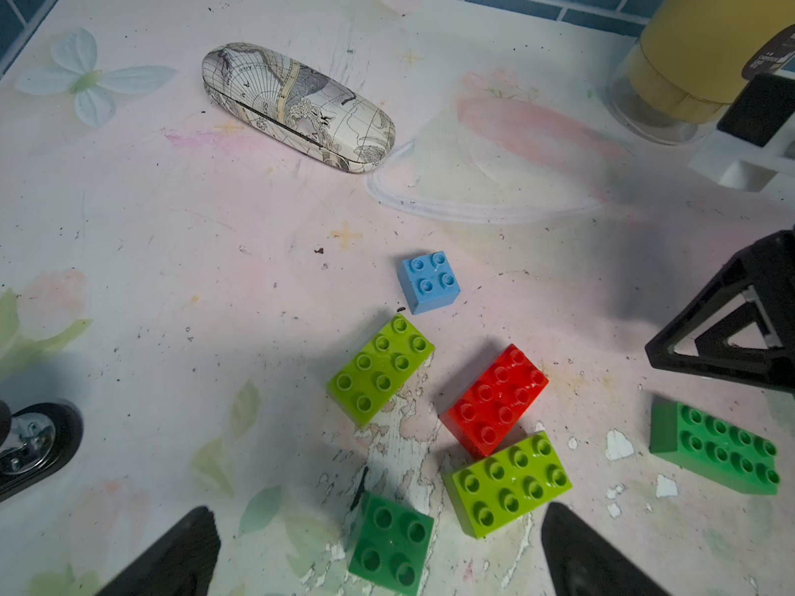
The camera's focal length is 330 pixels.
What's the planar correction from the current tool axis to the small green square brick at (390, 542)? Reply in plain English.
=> It's 0.6 centimetres to the right and 6.3 centimetres down.
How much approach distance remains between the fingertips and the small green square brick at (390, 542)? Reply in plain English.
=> I'd say 2.9 centimetres.
